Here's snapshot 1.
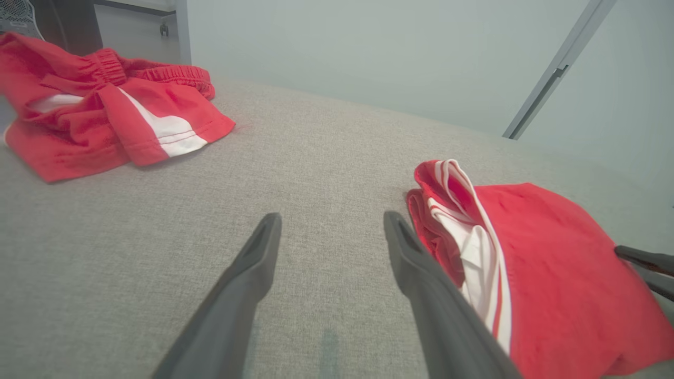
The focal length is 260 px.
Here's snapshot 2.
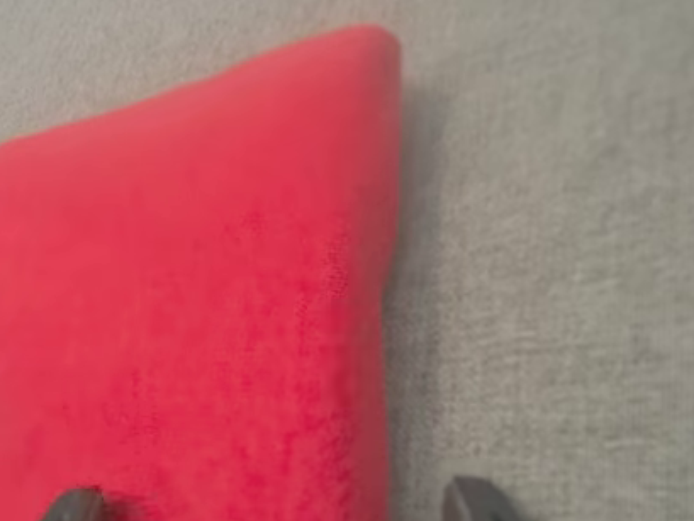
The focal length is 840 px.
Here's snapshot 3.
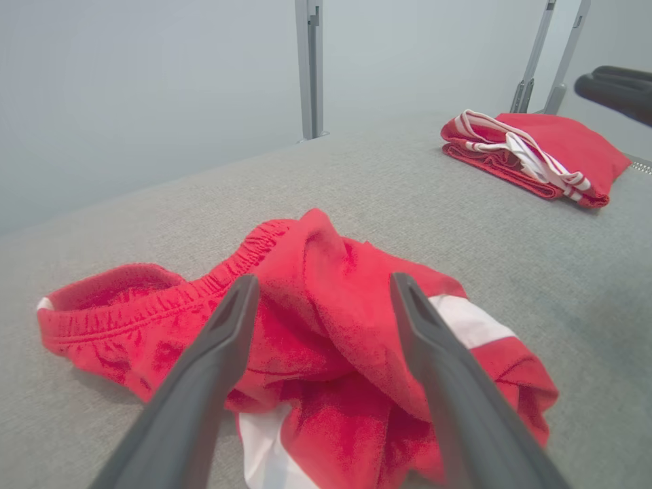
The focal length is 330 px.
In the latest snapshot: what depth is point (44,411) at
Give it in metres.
Depth: 0.172 m.
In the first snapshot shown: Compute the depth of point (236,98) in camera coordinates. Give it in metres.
Roughly 0.350 m.
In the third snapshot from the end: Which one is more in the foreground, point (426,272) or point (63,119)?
Going with point (426,272).
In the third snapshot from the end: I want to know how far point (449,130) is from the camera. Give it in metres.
Its depth is about 0.429 m.
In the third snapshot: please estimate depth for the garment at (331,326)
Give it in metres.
I'd say 0.120 m.
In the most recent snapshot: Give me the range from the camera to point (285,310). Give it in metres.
Close to 0.132 m.
